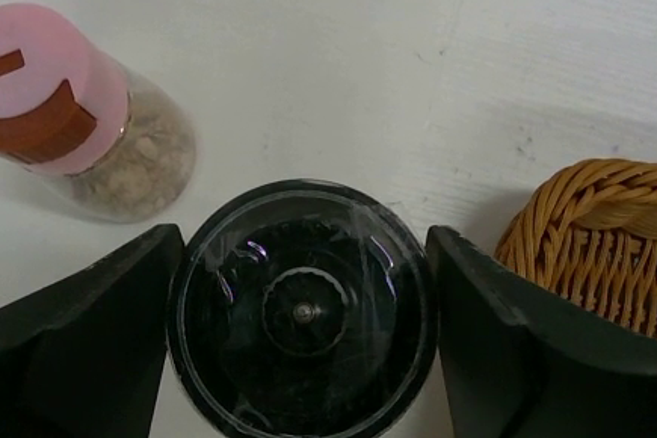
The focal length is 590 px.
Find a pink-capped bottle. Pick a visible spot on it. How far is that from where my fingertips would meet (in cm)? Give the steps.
Where the fingertips would meet: pixel (302, 240), depth ≈ 14.9 cm
Pink-capped bottle: pixel (27, 89), depth ≈ 17.1 cm
Ahead = object depth − fingertip depth = 17.1 − 14.9 = 2.2 cm
Right of the fingertips ≈ -8.1 cm
Down from the fingertips ≈ -4.1 cm
Distance = √(ahead² + right² + down²) = √(2.2² + (-8.1)² + (-4.1)²) = 9.3 cm
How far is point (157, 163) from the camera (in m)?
0.245
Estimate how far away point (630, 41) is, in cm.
28.3
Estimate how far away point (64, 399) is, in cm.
8.4
